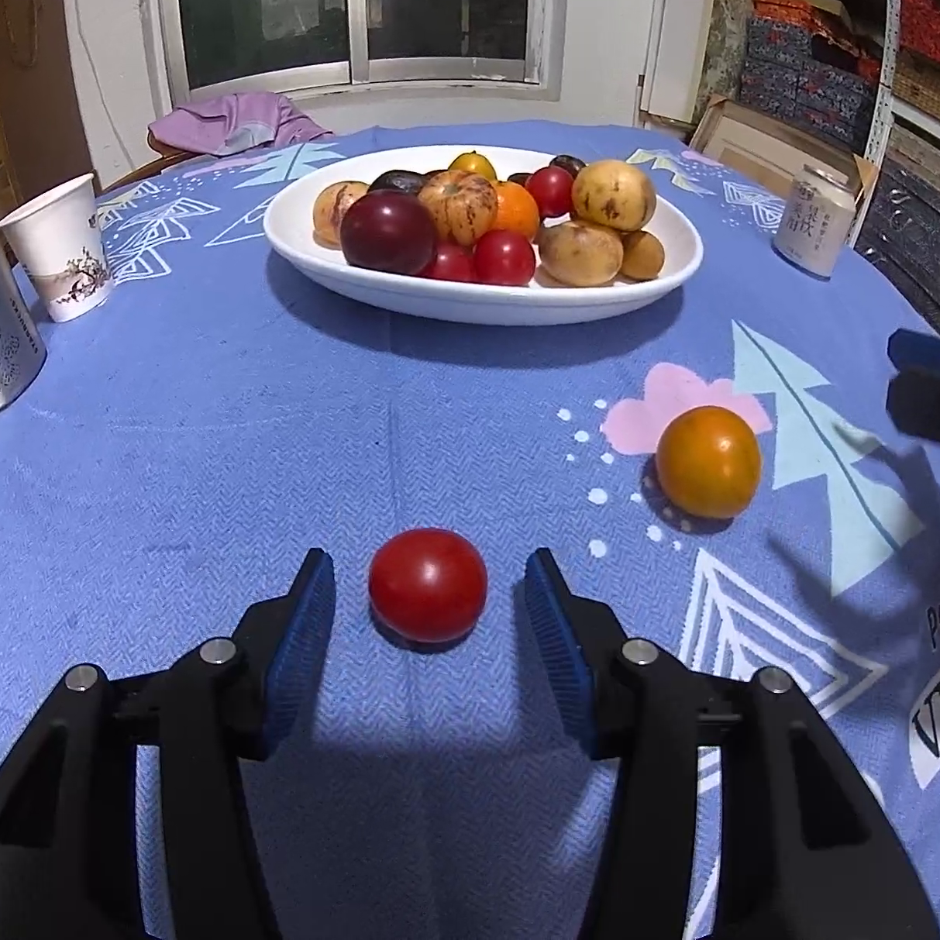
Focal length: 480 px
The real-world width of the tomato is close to 0.03 m.
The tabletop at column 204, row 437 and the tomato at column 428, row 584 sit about 0.12 m from each other.
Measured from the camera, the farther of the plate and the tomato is the plate.
